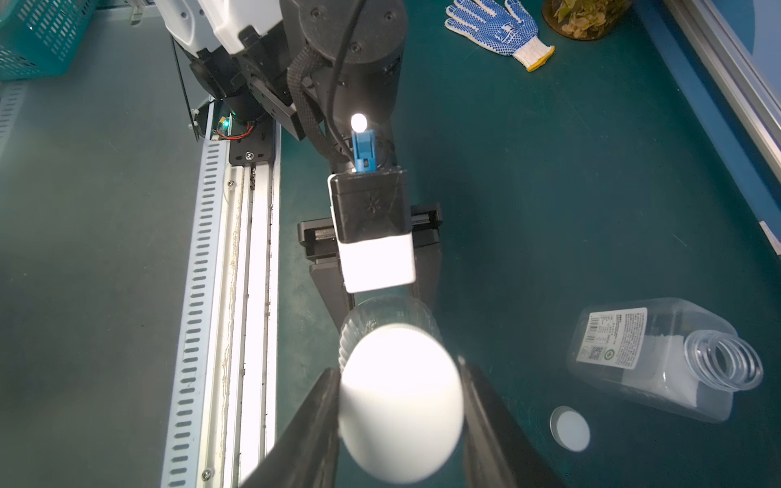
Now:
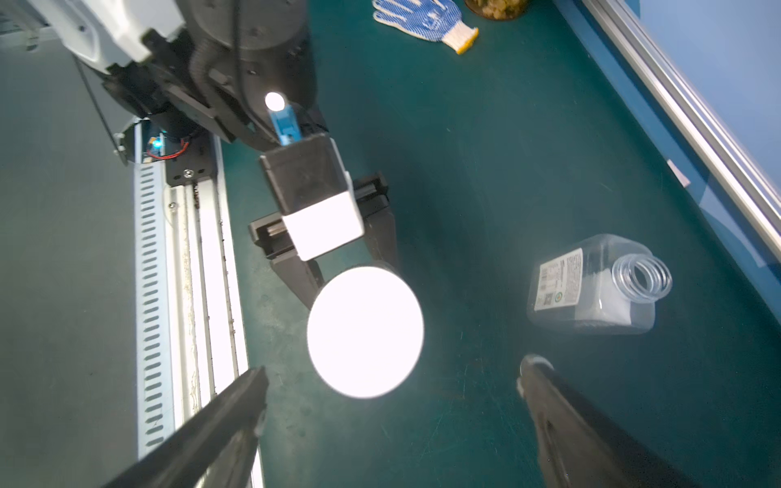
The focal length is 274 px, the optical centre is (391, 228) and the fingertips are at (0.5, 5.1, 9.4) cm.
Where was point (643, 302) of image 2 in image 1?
[718, 388]
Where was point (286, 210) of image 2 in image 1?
[344, 238]
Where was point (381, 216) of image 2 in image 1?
[429, 251]
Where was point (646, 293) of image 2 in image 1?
[725, 379]
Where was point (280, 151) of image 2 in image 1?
[353, 178]
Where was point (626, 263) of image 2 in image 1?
[705, 339]
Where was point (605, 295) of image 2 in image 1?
[671, 368]
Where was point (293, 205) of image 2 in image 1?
[352, 236]
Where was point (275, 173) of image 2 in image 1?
[343, 200]
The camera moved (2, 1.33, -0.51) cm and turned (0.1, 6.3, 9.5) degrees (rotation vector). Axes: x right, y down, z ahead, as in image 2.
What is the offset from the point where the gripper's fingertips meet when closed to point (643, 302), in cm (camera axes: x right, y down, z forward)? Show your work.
In image 1: (718, 388)
Lens distortion: small
Without the rotation = (718, 388) rotated by (-0.1, -6.3, -9.5) degrees = (672, 323)
Shift in x = 672 - 643 = 29 px
Pixels from centre = 672 - 391 = 281 px
Depth = (focal length * move right - pixels from centre * move ahead) / shift = (274 * 2 - 281 * (-0.51)) / 29 = (548 - (-143.31)) / 29 = 691.31 / 29 = 23.8 cm
Right of the camera: about 21.9 cm
Down from the camera: about 6.1 cm
From the fingertips = (right, down, depth) - fingertips = (21.9, 6.1, 23.8) - (0.5, 5.1, 9.4) = (21.4, 1.0, 14.4) cm
Between the fingers? no
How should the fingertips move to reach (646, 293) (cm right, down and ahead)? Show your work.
In image 1: (725, 379)
Lens distortion: small
Without the rotation = (725, 379) rotated by (-0.1, -6.3, -9.5) degrees = (676, 314)
Shift in x = 676 - 646 = 30 px
Pixels from centre = 676 - 391 = 285 px
Depth = (focal length * move right - pixels from centre * move ahead) / shift = (274 * 2 - 285 * (-0.51)) / 30 = (548 - (-145.35)) / 30 = 693.35 / 30 = 23.1 cm
Right of the camera: about 21.6 cm
Down from the camera: about 5.1 cm
From the fingertips = (right, down, depth) - fingertips = (21.6, 5.1, 23.1) - (0.5, 5.1, 9.4) = (21.1, 0.0, 13.7) cm
Between the fingers? no
